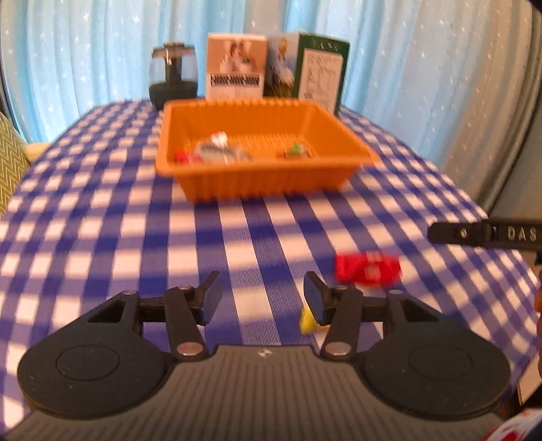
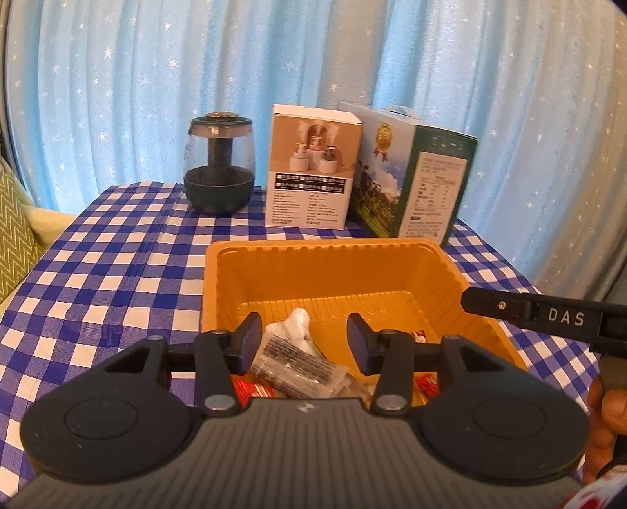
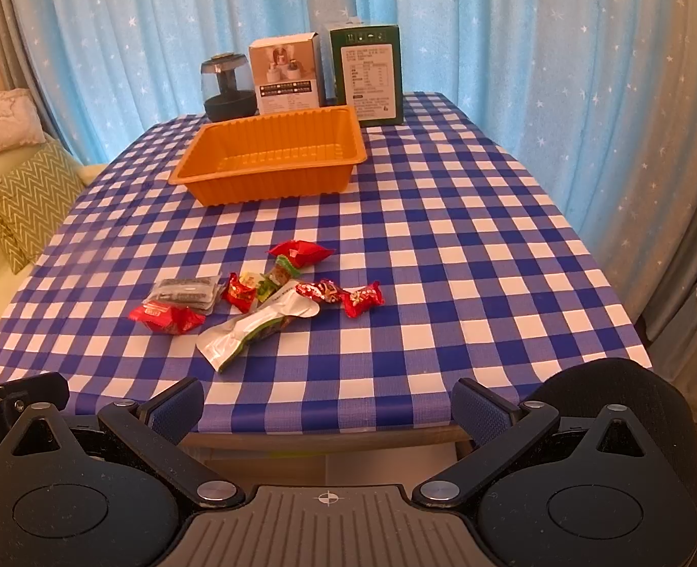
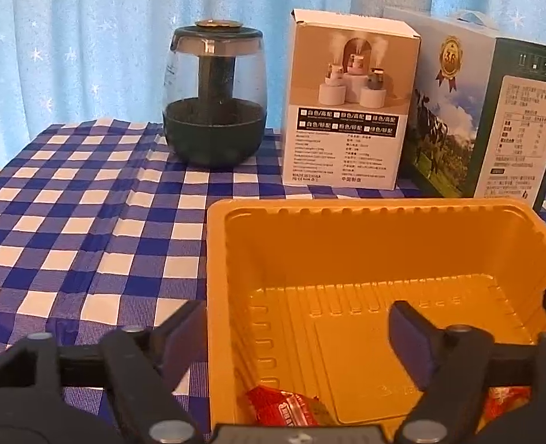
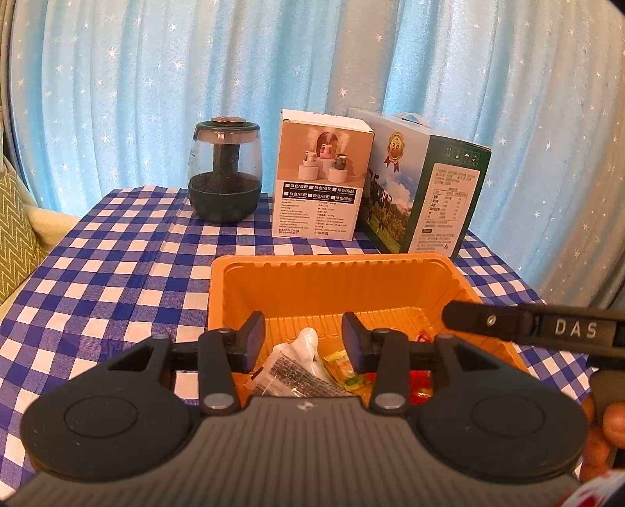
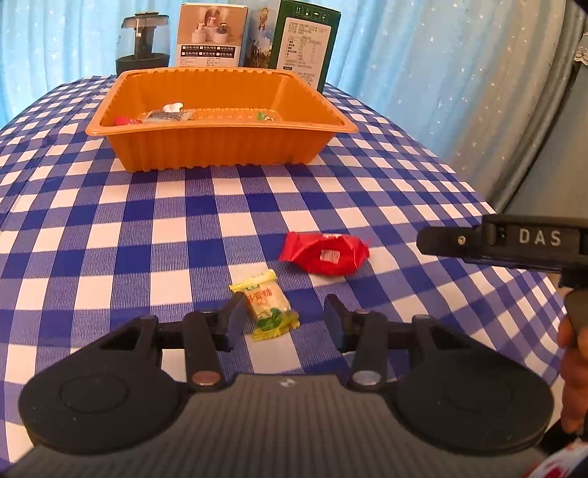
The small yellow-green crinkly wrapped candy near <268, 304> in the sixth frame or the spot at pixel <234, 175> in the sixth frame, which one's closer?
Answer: the small yellow-green crinkly wrapped candy near <268, 304> in the sixth frame
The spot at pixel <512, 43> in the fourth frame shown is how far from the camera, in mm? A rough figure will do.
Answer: 329 millimetres
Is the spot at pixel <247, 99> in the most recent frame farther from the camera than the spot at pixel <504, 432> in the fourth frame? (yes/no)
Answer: yes
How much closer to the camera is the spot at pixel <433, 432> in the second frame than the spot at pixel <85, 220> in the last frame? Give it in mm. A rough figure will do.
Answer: 142 millimetres
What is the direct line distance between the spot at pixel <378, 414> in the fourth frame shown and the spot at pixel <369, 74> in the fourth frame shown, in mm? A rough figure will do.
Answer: 329 millimetres
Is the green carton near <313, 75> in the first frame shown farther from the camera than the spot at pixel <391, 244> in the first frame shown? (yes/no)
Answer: yes
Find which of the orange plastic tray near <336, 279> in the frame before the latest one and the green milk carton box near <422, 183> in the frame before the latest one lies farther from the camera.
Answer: the green milk carton box
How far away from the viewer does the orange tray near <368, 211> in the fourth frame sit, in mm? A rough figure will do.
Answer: 317 millimetres
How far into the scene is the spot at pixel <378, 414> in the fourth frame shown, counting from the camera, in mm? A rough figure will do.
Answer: 243 millimetres
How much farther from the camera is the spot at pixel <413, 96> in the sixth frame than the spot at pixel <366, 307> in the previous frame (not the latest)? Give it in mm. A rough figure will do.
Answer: 463 millimetres
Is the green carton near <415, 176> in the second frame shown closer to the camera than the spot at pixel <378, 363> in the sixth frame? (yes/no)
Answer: no
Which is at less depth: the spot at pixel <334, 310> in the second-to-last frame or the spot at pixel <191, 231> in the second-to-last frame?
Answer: the spot at pixel <334, 310> in the second-to-last frame
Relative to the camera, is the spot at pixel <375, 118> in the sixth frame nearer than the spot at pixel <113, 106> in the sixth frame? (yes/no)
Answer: no
